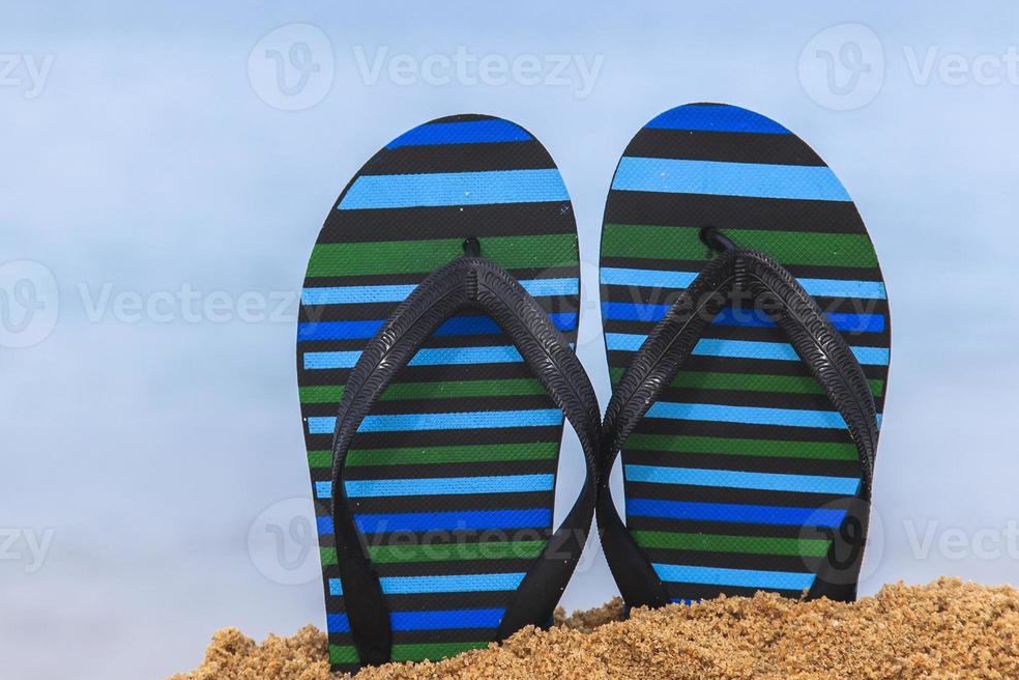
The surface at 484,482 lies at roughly 611 millimetres from the camera.
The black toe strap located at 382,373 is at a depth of 583 millimetres.
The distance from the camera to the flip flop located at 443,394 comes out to 609 millimetres.
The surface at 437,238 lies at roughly 619 millimetres from the camera.
